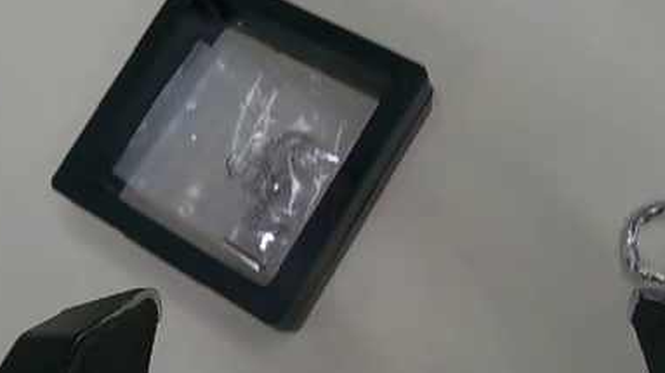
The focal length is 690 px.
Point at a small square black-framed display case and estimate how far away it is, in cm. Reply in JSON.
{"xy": [214, 9], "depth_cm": 17.6}
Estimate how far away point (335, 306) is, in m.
0.167
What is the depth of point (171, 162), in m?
0.179
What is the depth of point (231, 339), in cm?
17.0
